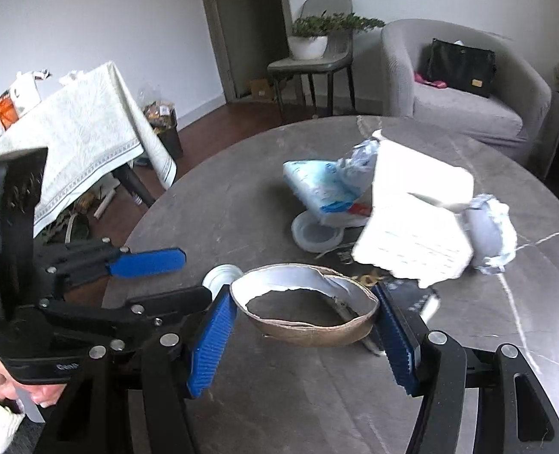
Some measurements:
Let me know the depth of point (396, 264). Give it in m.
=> 0.138 meters
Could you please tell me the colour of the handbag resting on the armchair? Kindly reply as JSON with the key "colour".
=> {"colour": "black"}
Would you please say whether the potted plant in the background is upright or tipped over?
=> It is upright.
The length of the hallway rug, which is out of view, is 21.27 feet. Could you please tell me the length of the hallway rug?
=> 21.27 feet
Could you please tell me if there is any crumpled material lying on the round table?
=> Yes, there is.
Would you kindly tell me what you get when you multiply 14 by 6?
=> Multiplying 14 by 6 gives 84.
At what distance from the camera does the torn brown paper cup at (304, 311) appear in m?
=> 0.165 meters
